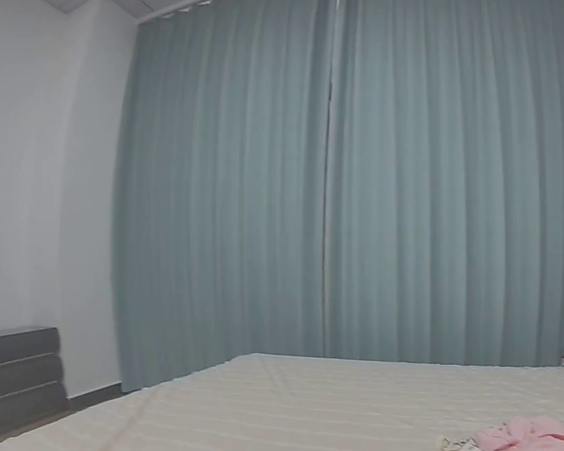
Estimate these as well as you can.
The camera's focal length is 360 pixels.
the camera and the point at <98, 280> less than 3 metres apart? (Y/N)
Y.

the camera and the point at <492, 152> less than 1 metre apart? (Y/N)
N.

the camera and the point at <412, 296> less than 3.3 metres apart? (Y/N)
Y.

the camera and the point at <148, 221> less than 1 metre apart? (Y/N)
N.

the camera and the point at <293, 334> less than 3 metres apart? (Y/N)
Y.

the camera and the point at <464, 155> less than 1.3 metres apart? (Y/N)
N.

